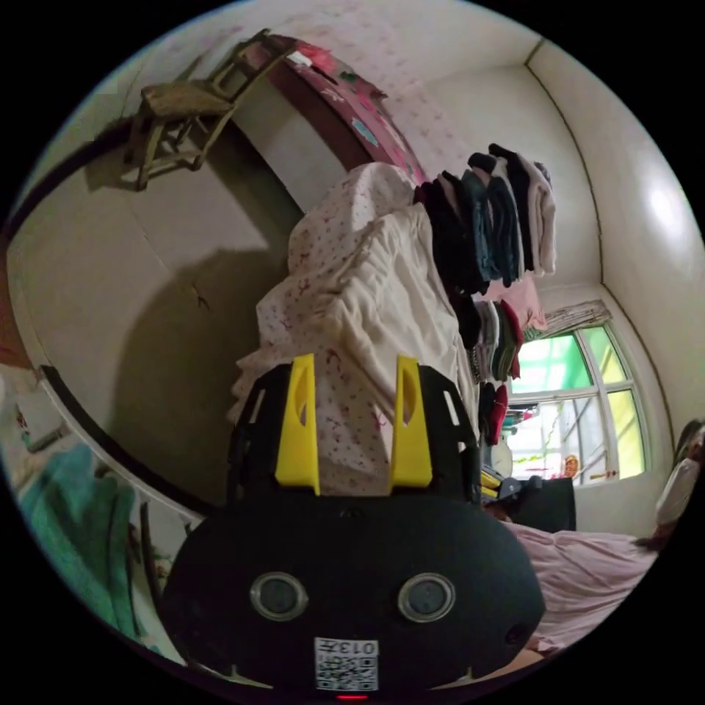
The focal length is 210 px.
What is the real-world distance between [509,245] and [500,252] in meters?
0.039

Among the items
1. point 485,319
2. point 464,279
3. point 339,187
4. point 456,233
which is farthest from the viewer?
point 485,319

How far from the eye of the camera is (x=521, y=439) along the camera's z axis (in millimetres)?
3798

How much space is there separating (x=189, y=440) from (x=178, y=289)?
688mm

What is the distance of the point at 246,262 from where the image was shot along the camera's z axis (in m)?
1.000

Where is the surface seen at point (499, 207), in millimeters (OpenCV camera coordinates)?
(376, -392, 368)

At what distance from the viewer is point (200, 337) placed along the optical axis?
0.800m

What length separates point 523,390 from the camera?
75.52 inches

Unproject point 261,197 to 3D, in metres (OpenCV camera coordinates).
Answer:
(-0.614, -1.077, 1.044)

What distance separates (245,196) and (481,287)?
4.668ft

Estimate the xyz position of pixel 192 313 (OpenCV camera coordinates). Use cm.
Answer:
(-75.4, -21.4, 77.7)

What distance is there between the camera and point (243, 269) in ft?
3.241

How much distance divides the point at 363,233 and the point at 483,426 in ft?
4.459

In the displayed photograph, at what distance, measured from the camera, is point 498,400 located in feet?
3.801

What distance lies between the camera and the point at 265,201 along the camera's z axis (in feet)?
3.501

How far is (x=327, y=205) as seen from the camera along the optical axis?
0.346 m

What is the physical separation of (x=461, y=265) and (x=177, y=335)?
116.4 centimetres

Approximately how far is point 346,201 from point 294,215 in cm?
126.3

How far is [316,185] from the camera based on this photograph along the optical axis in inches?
36.08

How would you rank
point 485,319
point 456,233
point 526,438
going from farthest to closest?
point 526,438, point 485,319, point 456,233

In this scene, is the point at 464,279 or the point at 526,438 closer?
the point at 464,279

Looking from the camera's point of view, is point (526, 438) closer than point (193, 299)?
No
